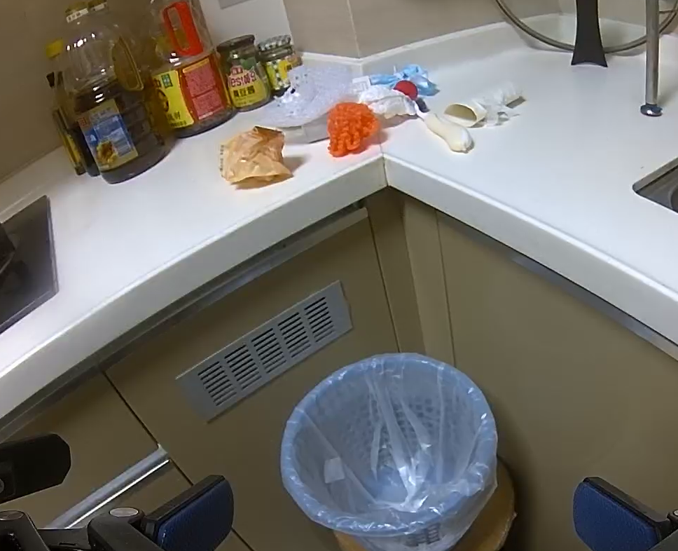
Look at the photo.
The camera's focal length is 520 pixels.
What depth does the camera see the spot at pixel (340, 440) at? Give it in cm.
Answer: 67
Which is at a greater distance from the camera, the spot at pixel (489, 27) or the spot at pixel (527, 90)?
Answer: spot at pixel (489, 27)
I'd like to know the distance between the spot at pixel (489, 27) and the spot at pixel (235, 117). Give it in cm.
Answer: 46
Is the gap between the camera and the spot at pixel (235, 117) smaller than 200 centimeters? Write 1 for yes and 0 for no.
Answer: 1
